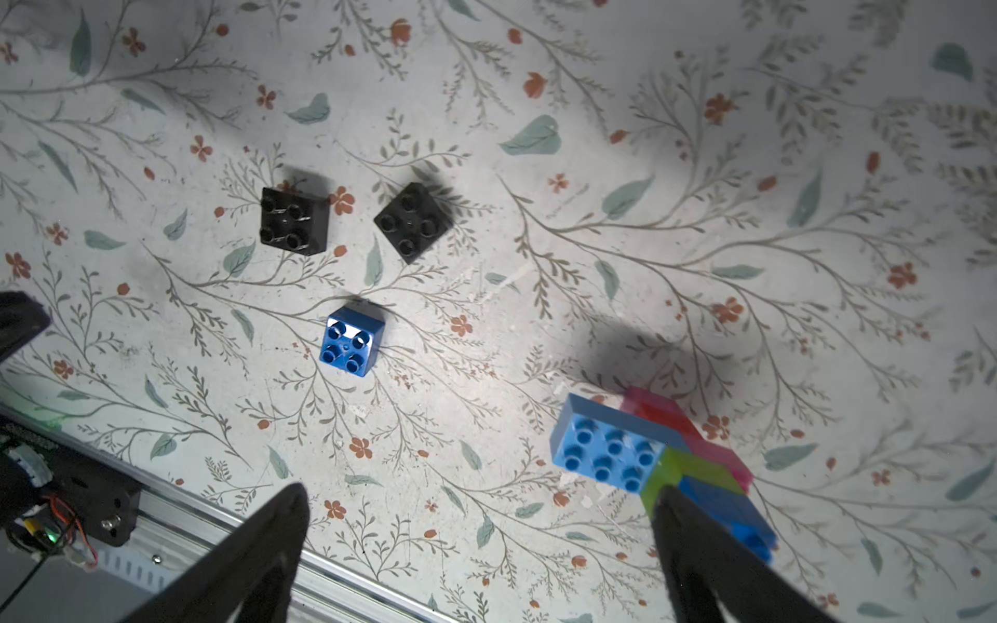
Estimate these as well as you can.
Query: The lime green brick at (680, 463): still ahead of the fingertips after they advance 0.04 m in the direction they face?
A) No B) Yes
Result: B
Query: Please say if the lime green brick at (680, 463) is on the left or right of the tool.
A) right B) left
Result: A
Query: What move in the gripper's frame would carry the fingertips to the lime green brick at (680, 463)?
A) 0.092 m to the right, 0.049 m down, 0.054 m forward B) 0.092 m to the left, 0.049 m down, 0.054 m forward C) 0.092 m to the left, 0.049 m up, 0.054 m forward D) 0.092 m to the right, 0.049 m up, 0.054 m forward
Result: A
